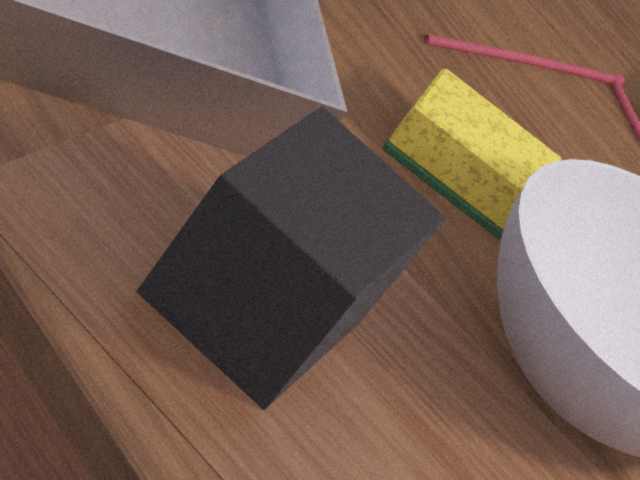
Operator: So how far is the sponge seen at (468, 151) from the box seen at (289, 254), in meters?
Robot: 0.258
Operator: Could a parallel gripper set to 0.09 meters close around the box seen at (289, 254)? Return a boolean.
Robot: False
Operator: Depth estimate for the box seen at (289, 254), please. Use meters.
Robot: 0.877
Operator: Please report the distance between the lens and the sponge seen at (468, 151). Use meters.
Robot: 1.109
